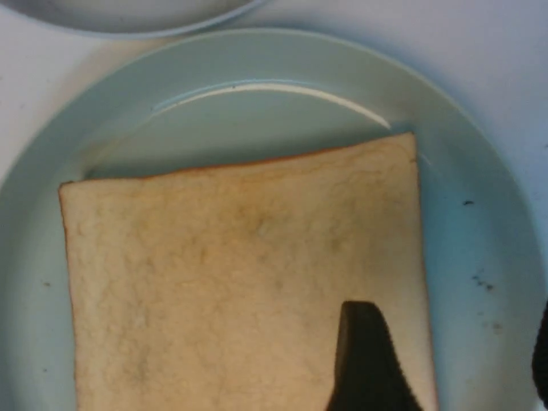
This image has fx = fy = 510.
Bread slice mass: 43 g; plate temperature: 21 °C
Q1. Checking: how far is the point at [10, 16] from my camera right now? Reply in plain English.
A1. Seen from the camera, the point at [10, 16] lies at a depth of 0.197 metres.

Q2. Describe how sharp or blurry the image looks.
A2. Slightly soft and grainy

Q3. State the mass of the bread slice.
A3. 43 g

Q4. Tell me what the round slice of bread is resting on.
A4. The slice of bread is squarish rather than round, and it rests on a pale green-blue plate.

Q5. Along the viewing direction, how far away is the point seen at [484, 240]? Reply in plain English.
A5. Along the camera's viewing axis, the point seen at [484, 240] is 0.174 metres out.

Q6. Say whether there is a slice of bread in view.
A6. Yes, a slice of bread is in view.

